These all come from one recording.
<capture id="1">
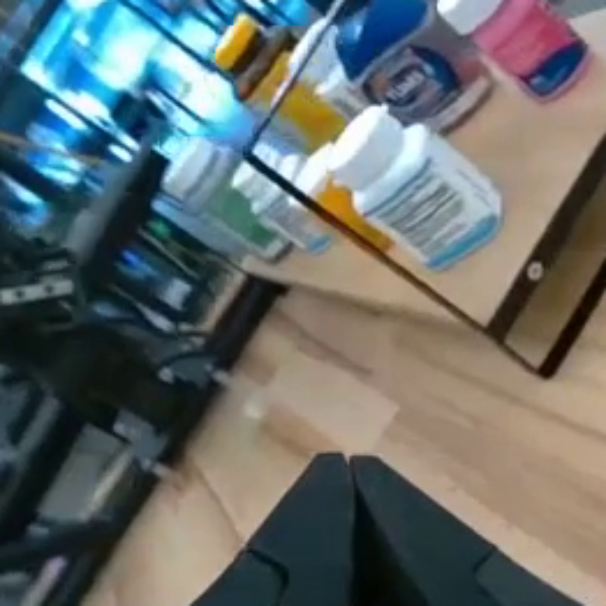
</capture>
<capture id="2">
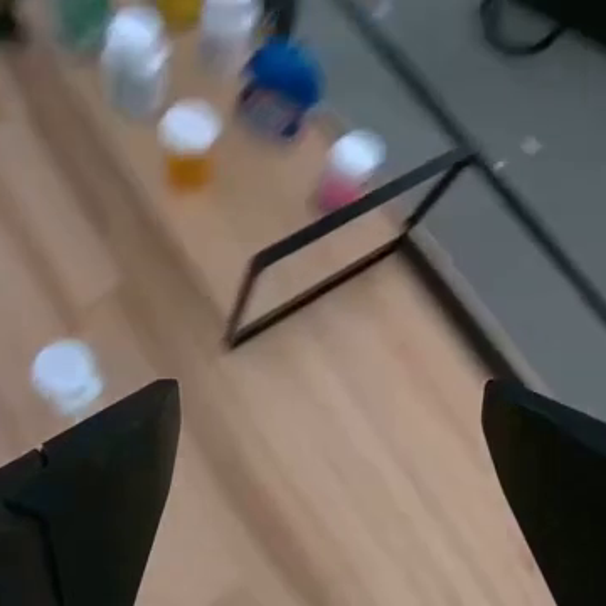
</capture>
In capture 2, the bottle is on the left.
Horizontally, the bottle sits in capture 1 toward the right.
